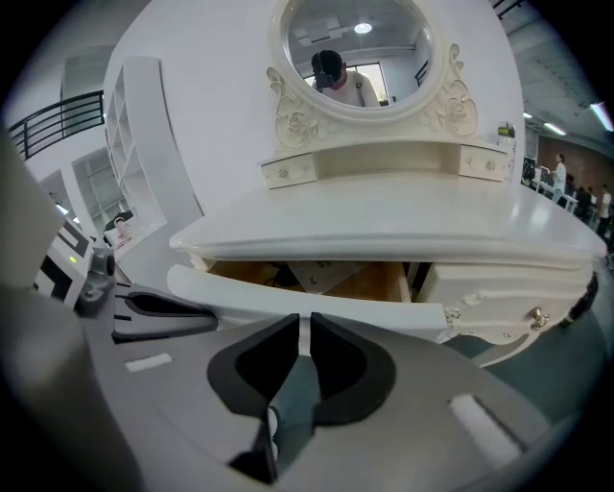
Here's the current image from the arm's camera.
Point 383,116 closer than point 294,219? no
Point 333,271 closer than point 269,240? no
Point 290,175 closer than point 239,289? no
